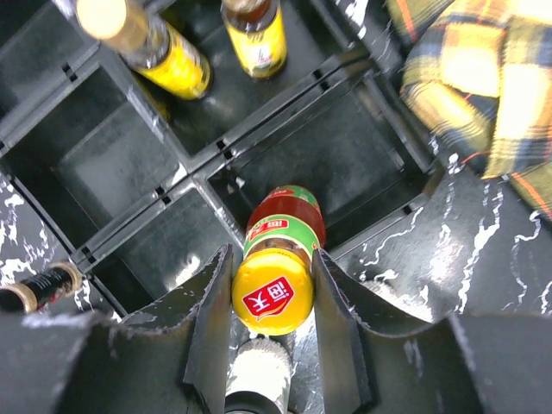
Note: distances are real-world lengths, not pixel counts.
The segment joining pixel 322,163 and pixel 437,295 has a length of 18.1 centimetres.
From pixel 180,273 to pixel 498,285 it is 33.1 centimetres.
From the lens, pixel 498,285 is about 33.8 centimetres away.
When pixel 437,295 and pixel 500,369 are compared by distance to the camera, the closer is pixel 500,369.
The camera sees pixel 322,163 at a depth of 33.3 centimetres.
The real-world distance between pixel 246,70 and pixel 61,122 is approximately 17.2 centimetres.
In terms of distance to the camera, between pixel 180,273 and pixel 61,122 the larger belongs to pixel 180,273.
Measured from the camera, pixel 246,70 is 30.6 centimetres away.
